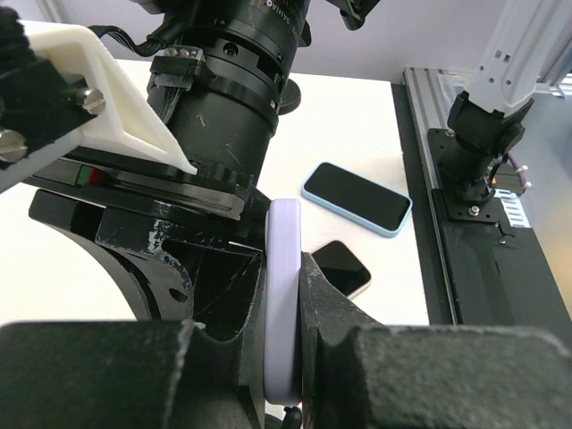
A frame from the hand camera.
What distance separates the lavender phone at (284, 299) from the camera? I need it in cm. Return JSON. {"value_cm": 11.3}
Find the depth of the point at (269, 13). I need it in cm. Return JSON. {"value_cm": 14.3}
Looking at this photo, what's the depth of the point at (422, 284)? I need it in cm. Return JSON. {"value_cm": 43.2}
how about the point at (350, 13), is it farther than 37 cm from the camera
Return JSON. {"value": false}
